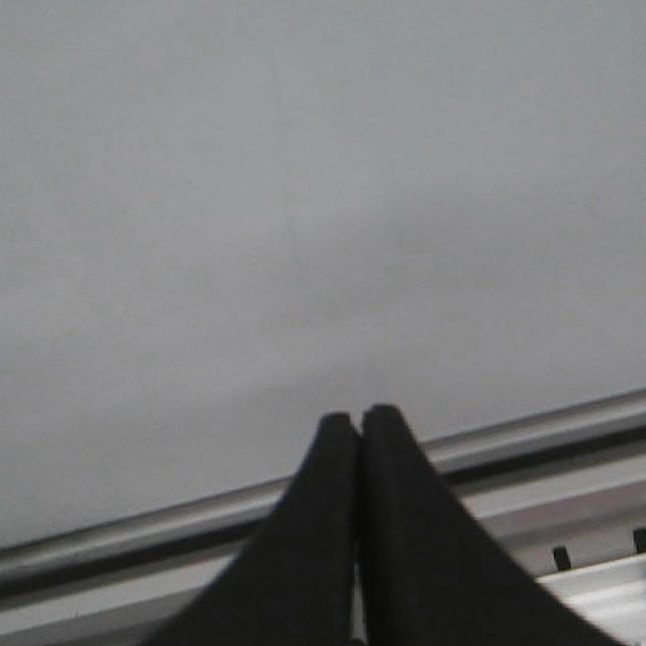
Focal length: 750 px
Query: How far in the gripper's pointing direction does the whiteboard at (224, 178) lie beyond the fingertips in centimetres? A rough figure will do.
Result: About 13 cm.
Query: How far must I translate sideways so my jaws align with the whiteboard in centimetres? A rough figure will do.
Result: Left by 4 cm.
